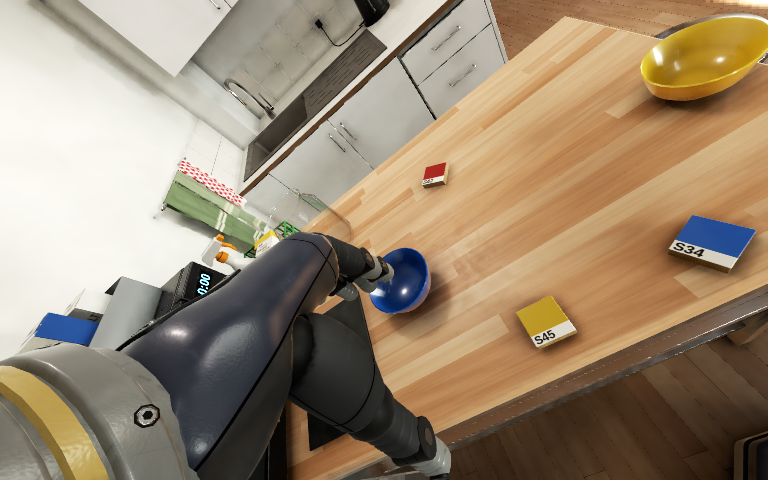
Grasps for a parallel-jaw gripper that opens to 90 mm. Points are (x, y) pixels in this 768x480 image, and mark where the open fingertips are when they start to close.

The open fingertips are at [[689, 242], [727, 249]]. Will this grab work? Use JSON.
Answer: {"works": false, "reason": "too_narrow"}

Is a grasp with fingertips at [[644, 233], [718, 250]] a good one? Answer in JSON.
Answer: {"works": false, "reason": "finger_hits_object"}

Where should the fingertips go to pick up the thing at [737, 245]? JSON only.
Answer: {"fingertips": [[691, 269], [724, 220]]}

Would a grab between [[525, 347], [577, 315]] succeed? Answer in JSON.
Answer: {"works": true}

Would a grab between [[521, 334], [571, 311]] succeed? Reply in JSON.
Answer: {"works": true}

